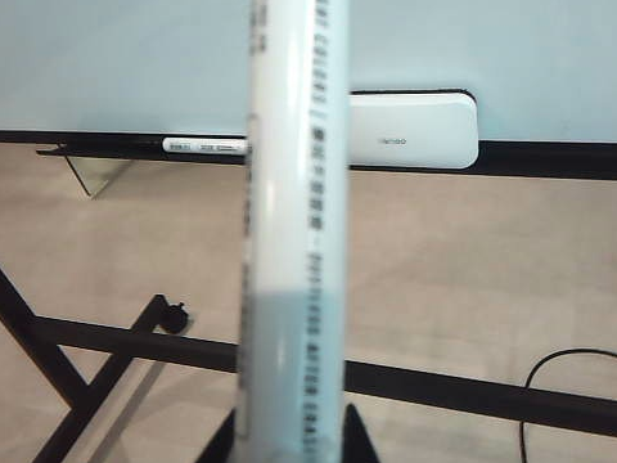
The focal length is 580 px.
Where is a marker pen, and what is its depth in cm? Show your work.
Position in the image: (300, 178)
Edge pixels: (248, 189), (347, 191)
Apparent size = √((347 − 248)² + (191 − 189)²) = 99 px
True size ≈ 1.4 cm
Distance from the camera = focal length × true size / apparent size = 580 × 1.4 / 99 = 8.2 cm
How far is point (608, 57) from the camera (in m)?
0.39
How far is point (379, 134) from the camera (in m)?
0.45
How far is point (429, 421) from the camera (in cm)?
101.5
